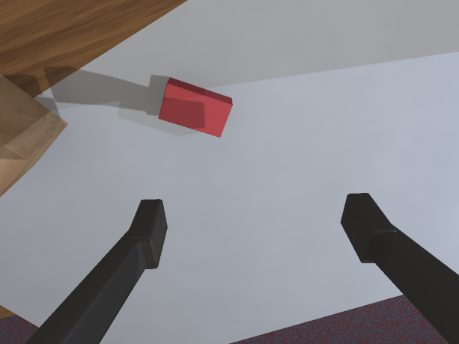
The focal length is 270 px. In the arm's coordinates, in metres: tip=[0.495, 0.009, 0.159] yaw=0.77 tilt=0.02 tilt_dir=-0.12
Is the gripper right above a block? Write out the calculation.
Block: at (195, 108)
Where the gripper would land: (239, 120)
Error right in the picture: about -0.029 m
Error up in the picture: about 0.016 m
Picture right, in the arm's axes = (cos(yaw), sin(yaw)) = (cos(0.77), sin(0.77)) = (0.718, 0.696)
Picture up, in the arm's axes = (-sin(yaw), cos(yaw)) = (-0.696, 0.718)
Move = error right * picture right + error up * picture up = -0.029 * (0.718, 0.696) + 0.016 * (-0.696, 0.718) = (-0.032, -0.009) m
New position = tip + move = (0.495, 0.009) + (-0.032, -0.009) = (0.463, 0.000) m
Length of the move = sqrt((-0.032)^2 + (-0.009)^2) = 0.033 m
Lined up (within 0.02 m)? 0.033 >= 0.02, so no
